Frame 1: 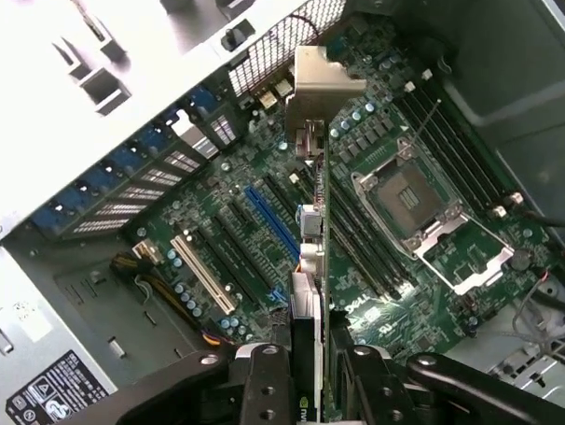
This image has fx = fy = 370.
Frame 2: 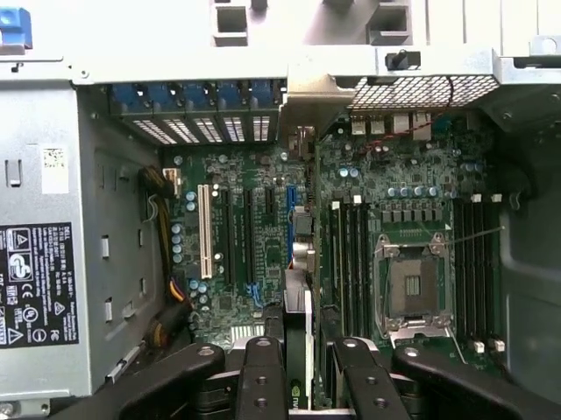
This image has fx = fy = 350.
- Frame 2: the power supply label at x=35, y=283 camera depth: 0.178 m
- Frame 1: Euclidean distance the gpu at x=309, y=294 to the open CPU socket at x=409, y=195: 0.238 m
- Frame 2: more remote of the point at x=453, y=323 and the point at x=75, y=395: The point at x=453, y=323
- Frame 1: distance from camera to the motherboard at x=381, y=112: 0.351 m
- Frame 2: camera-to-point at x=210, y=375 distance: 0.097 m
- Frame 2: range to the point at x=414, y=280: 0.338 m
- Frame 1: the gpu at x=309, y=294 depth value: 0.148 m
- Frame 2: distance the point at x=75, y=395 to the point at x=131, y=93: 0.171 m
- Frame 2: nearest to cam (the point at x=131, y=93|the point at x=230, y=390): The point at x=230, y=390
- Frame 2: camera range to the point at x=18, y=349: 0.178 m
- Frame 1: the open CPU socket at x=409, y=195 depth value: 0.352 m
